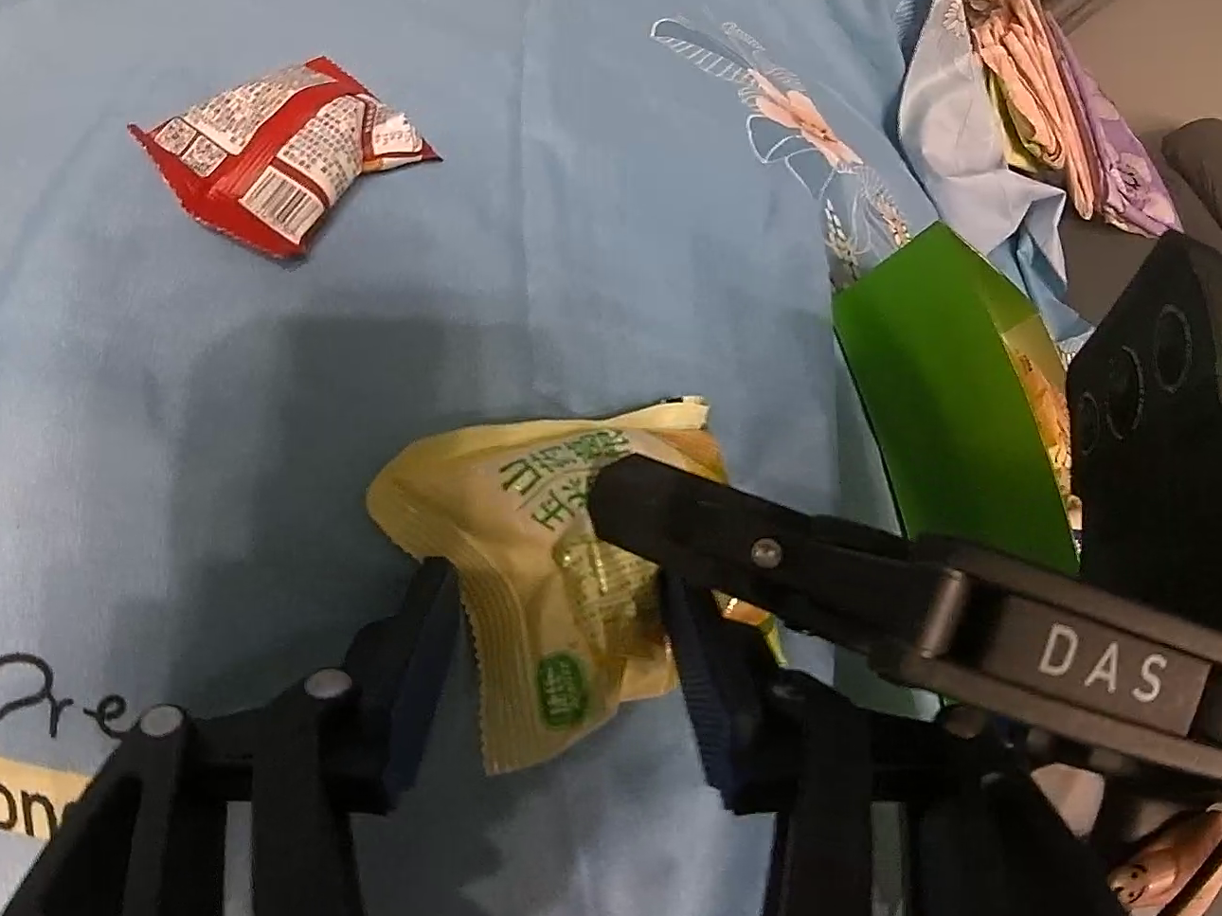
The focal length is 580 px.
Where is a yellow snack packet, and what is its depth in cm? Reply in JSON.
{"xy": [558, 568], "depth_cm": 11.0}
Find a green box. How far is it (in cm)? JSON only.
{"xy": [946, 417], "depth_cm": 19.6}
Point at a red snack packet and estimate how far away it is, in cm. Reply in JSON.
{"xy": [283, 166], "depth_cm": 12.2}
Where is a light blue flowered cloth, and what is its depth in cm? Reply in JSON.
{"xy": [473, 95], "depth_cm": 18.5}
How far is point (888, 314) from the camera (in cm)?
21.9
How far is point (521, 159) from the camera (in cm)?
18.3
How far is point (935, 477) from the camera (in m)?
0.200
